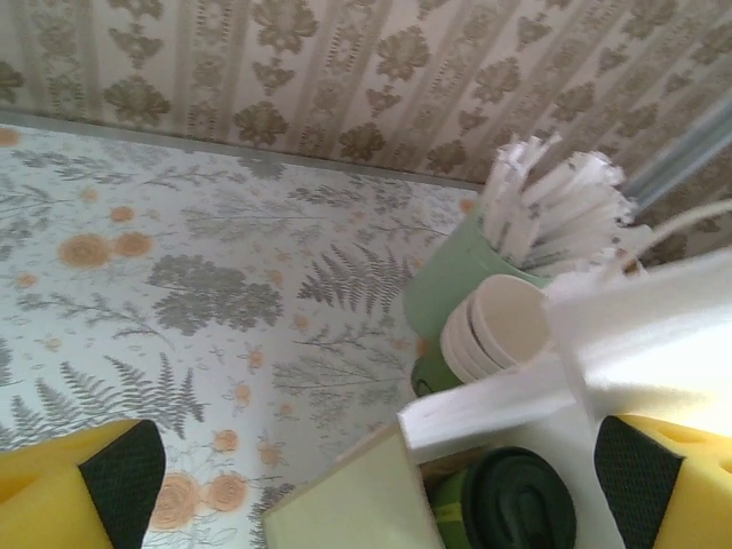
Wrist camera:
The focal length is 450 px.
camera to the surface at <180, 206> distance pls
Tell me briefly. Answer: Depth: 0.483 m.
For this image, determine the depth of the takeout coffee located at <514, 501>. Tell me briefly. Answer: The camera is 0.302 m from the takeout coffee located at <514, 501>.
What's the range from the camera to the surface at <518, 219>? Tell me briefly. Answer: It's about 0.355 m away.
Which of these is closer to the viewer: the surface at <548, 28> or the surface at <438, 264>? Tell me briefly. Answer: The surface at <438, 264> is closest.
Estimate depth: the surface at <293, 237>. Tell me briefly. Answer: Close to 0.519 m.
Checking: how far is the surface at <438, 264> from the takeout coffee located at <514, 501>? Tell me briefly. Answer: About 0.231 m apart.
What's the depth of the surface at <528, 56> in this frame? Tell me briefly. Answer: The surface at <528, 56> sits about 0.563 m away.
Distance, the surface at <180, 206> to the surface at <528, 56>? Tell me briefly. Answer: approx 0.464 m
